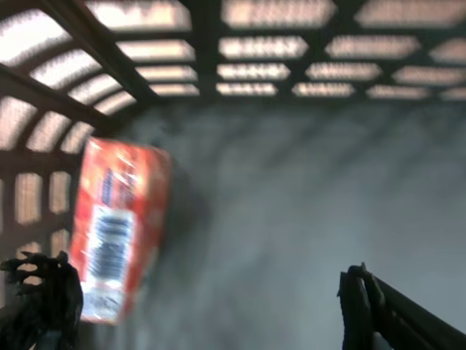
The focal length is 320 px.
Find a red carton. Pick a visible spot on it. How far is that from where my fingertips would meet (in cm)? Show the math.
Where the fingertips would meet: pixel (210, 286), depth ≈ 9.5 cm
Red carton: pixel (124, 182), depth ≈ 12.9 cm
Ahead = object depth - fingertip depth = 12.9 - 9.5 = 3.4 cm
Right of the fingertips ≈ -3.5 cm
Down from the fingertips ≈ -3.0 cm
Straight-line distance = √(ahead² + right² + down²) = √(3.4² + (-3.5)² + (-3.0)²) = 5.7 cm
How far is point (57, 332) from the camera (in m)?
0.081
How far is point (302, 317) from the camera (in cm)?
18.8
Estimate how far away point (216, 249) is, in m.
0.183
